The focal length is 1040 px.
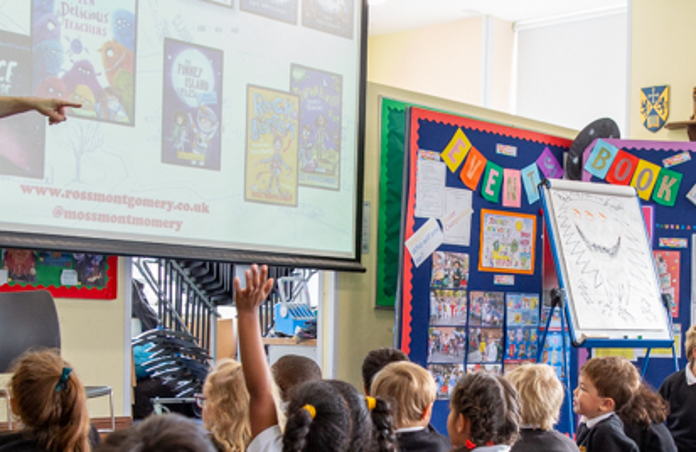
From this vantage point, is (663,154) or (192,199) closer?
(192,199)

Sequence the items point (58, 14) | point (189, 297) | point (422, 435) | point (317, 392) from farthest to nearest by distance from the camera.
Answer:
point (189, 297), point (58, 14), point (422, 435), point (317, 392)

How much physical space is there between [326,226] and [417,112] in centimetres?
80

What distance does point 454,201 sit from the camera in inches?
229

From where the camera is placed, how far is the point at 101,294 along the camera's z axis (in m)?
5.37

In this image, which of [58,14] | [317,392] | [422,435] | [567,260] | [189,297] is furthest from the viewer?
[189,297]

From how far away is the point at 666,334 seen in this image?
5.77 m

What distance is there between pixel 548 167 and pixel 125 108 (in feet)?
8.29

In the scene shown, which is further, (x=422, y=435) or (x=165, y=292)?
(x=165, y=292)

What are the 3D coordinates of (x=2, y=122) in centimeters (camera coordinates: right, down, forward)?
(-142, -41, 464)

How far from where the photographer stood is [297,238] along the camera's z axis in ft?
18.1

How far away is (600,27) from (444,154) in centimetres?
397

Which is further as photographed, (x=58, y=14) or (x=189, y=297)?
(x=189, y=297)

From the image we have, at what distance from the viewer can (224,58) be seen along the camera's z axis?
535 centimetres

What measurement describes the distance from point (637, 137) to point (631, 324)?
3.33 m

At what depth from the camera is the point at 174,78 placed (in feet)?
17.0

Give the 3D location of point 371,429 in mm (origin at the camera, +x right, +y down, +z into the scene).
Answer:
(53, 456, 2308)

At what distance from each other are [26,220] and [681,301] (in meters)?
3.77

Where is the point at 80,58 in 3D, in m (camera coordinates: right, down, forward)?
(-1.16, -0.72, 4.90)

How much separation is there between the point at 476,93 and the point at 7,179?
581 centimetres

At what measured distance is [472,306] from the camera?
5785mm

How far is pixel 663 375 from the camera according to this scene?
6.10 metres

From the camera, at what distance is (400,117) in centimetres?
618
